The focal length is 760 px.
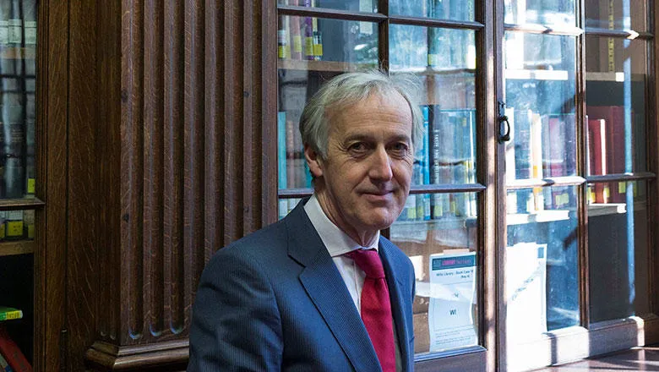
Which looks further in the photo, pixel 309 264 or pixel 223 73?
pixel 223 73

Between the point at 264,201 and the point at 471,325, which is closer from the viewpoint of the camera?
the point at 264,201

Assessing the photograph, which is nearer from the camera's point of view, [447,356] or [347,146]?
[347,146]

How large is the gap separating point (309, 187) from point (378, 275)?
2.23ft

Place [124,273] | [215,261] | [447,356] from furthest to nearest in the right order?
[447,356] → [124,273] → [215,261]

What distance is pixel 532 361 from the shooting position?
270 centimetres

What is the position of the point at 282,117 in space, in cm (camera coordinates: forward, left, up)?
(225, 14, 20)

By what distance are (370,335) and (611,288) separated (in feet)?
5.66

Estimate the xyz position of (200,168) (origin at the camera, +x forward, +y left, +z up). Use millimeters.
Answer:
(1918, 323, 43)

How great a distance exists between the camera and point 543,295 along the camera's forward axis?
2.80 meters

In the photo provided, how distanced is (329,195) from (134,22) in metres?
0.66

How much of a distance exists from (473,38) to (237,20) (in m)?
0.96

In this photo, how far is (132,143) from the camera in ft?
5.98

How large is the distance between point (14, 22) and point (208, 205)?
655mm

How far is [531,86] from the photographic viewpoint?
9.18ft

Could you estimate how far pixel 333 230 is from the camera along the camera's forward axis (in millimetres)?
1608

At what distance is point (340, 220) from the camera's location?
161 centimetres

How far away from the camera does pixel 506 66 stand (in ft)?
8.86

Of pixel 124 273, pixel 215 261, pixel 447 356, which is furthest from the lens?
pixel 447 356

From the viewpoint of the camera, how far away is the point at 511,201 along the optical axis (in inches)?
107

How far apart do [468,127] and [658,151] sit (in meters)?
0.97

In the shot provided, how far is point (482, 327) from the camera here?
2.59 m

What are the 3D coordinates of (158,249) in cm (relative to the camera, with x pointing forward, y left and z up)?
(186, 42, -16)
